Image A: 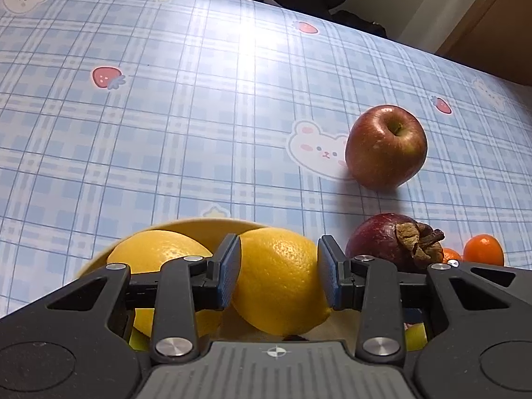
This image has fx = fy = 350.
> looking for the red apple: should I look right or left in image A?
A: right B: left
A
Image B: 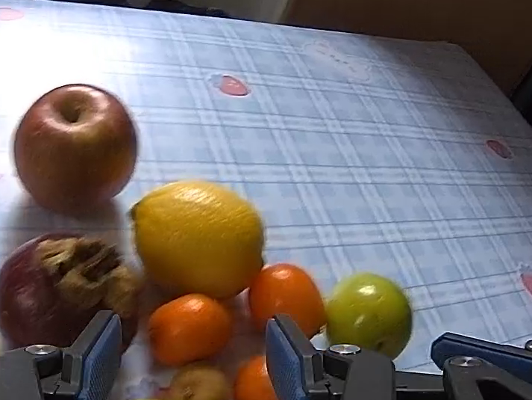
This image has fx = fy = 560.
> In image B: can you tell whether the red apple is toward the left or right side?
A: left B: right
A
